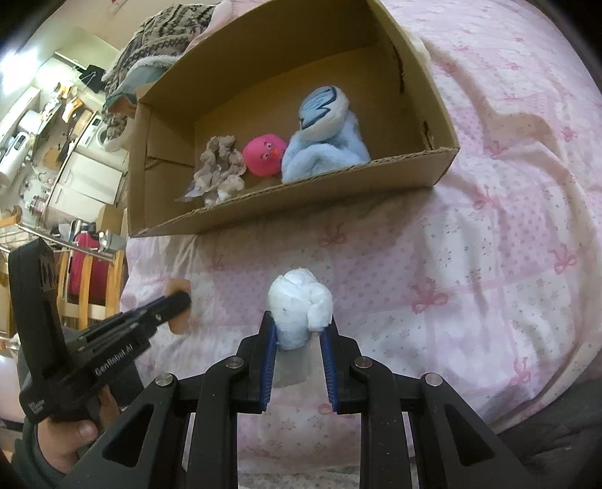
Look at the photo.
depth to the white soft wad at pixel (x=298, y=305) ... 10.9 cm
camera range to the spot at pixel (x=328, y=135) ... 14.4 cm
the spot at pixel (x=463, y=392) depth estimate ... 9.7 cm
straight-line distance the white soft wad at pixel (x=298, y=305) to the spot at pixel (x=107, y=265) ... 173.8 cm
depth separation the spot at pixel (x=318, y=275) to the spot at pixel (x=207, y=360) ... 2.8 cm
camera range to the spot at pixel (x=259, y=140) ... 19.0 cm
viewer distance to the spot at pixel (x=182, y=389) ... 6.6 cm
